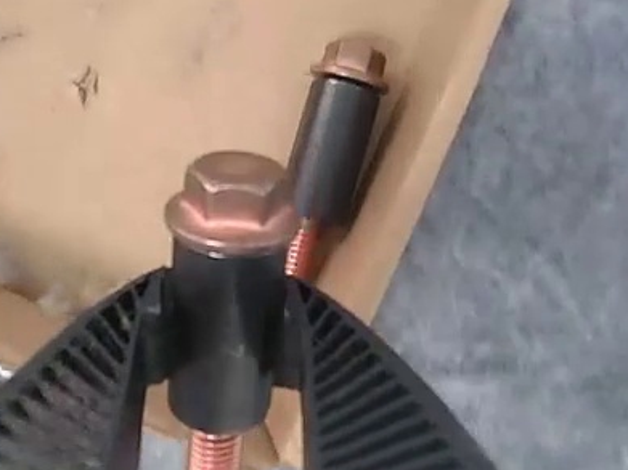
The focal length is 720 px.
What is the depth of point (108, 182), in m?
0.196
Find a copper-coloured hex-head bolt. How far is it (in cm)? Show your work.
Location: (349, 58)
Opposite edges: (325, 53), (385, 67)
Apparent size = √((385 − 325)² + (67 − 53)²) = 62 px
Actual size ≈ 1.7 cm
Distance = focal length × actual size / apparent size = 720 × 1.7 / 62 = 19.7 cm
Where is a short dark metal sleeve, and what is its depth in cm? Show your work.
Location: (228, 299)
Opposite edges: (175, 337), (277, 343)
Apparent size = √((277 − 175)² + (343 − 337)²) = 102 px
Actual size ≈ 1.7 cm
Distance = focal length × actual size / apparent size = 720 × 1.7 / 102 = 12.0 cm
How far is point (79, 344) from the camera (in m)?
0.107
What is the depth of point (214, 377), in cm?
11.8
